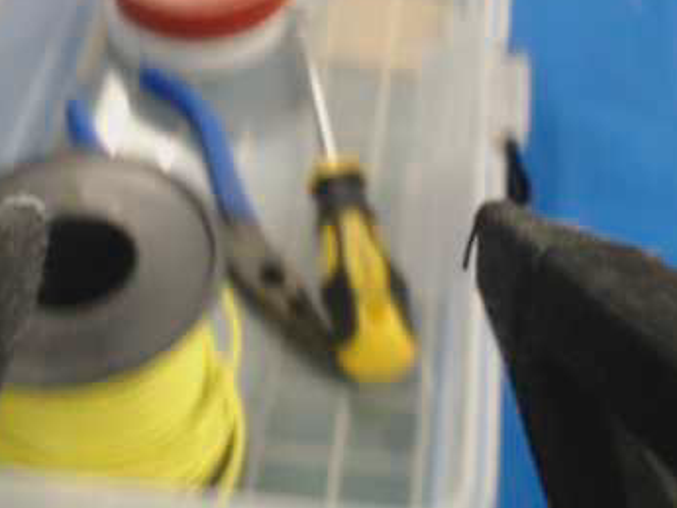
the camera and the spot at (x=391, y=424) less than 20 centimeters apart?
Nope.
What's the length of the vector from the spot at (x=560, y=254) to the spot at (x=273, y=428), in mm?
roughly 266 millimeters
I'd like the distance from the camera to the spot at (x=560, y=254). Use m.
That's 0.138 meters.
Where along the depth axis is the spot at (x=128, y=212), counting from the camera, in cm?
Maybe 33.5 centimeters.
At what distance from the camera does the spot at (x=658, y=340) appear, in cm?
It's about 11.0 centimeters away.
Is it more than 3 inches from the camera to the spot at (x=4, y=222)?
Yep.
